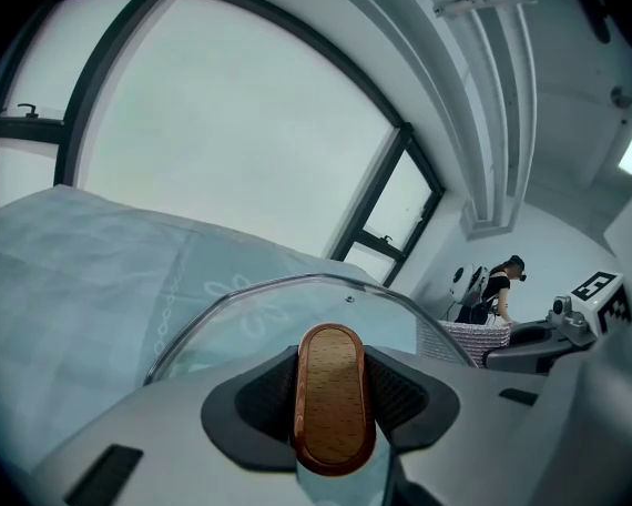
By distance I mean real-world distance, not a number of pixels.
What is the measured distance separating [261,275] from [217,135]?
74.7 centimetres

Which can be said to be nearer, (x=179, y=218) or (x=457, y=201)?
(x=179, y=218)

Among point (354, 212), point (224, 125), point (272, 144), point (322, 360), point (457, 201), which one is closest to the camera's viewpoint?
point (322, 360)

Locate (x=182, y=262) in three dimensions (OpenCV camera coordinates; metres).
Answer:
(-0.267, 0.015, 0.290)

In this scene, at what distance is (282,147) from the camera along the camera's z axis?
81.3 centimetres

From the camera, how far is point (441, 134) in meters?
0.83

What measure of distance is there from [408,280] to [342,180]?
4.050ft

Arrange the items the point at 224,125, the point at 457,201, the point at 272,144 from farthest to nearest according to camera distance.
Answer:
the point at 457,201 > the point at 272,144 > the point at 224,125

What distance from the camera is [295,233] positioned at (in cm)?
108.5

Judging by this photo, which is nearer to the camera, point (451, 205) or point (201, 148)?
point (201, 148)

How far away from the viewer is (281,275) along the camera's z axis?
0.44 m

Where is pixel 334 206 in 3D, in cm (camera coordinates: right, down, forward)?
(12.2, -31.5, 112.0)

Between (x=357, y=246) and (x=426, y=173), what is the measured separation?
3.083ft

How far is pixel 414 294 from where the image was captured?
154.8 cm

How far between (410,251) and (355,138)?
1.25 metres

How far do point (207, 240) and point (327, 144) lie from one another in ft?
2.80

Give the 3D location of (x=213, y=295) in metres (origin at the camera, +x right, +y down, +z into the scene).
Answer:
(-0.176, 0.071, 0.260)

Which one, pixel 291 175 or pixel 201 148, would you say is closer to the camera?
pixel 201 148

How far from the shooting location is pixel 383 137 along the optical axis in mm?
1015

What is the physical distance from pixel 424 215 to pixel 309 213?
127.2cm

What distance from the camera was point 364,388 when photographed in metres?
0.07

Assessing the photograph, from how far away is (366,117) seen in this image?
2.961 ft

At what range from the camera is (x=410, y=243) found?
1612 mm
